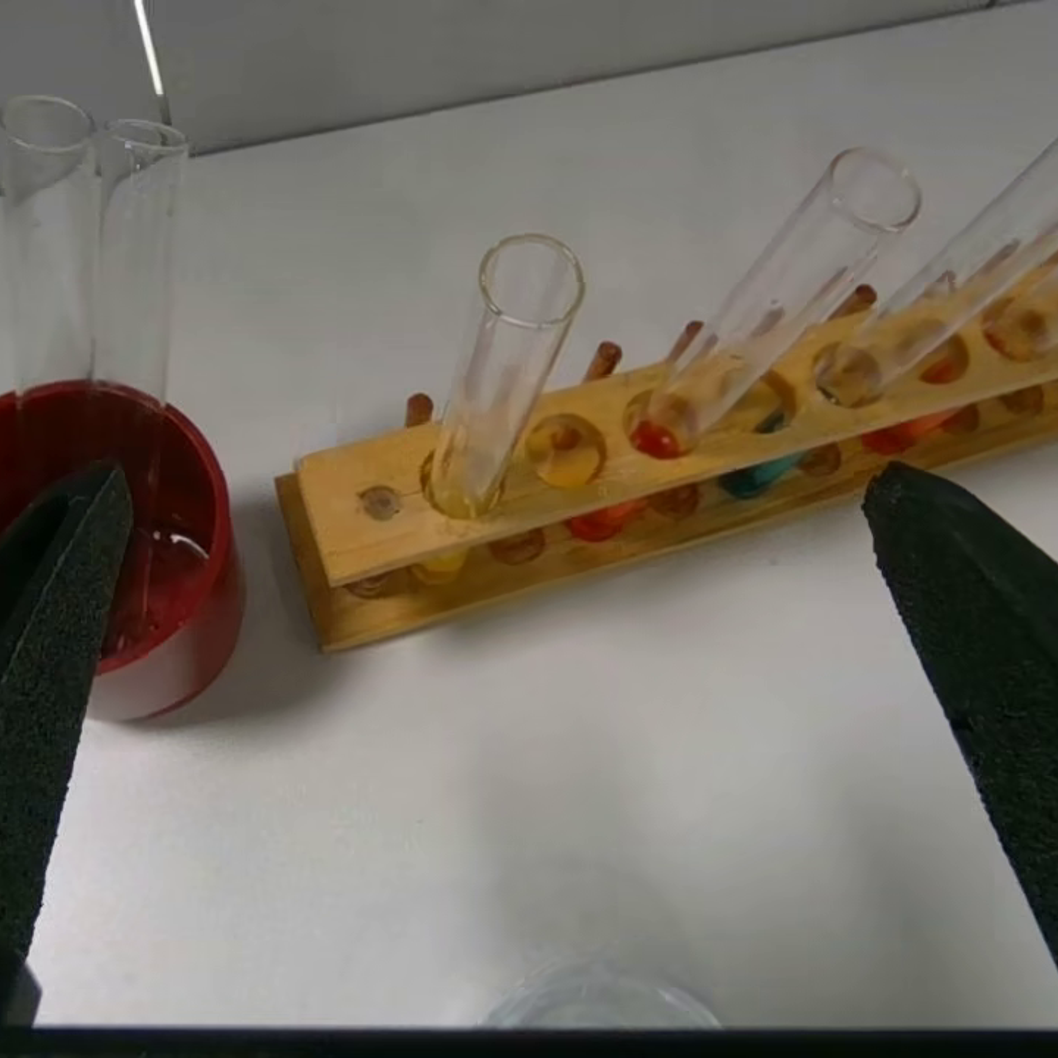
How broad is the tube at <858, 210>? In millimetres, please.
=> I'd put it at 18 millimetres.
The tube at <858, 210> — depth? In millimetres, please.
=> I'd say 174 millimetres.
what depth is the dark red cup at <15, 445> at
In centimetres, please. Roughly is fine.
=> Around 27 centimetres.
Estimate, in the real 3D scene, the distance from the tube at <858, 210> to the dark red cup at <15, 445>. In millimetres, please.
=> Best guess: 218 millimetres.
